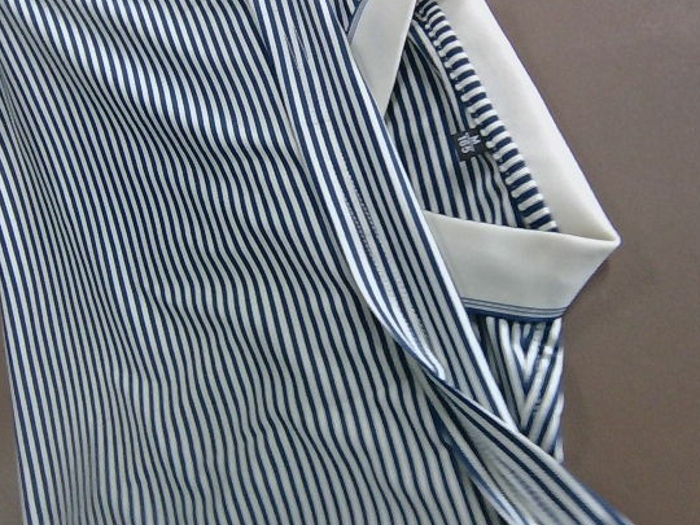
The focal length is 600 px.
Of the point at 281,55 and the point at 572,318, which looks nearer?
the point at 572,318

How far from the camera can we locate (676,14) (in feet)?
0.869

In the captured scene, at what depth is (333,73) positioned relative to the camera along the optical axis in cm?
30.2

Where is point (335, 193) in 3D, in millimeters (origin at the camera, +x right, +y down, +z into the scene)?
(-7, -34, 293)

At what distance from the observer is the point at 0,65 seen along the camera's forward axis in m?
0.406

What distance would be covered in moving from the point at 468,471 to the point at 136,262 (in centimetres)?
22.2

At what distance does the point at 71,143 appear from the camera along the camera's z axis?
38.1cm

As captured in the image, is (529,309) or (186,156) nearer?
(529,309)

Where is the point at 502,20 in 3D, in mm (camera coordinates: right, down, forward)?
(75, -120, 295)

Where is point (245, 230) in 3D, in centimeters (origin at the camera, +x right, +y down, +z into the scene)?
(-5.6, -1.7, 32.3)

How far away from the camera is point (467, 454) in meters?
0.256

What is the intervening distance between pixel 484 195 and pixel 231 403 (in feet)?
0.557

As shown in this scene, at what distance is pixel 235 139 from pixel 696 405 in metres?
0.254

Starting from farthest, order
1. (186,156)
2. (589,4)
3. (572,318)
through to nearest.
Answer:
(186,156), (589,4), (572,318)

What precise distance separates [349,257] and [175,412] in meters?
0.138

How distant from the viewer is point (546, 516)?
23.7 centimetres

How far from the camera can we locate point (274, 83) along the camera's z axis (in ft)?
1.046

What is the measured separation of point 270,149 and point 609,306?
184mm

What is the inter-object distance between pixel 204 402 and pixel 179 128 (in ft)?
0.511

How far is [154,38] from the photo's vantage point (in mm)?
360

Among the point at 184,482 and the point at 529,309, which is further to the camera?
the point at 184,482

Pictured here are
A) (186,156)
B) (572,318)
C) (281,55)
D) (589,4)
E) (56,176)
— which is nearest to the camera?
(572,318)

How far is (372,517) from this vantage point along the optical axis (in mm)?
280
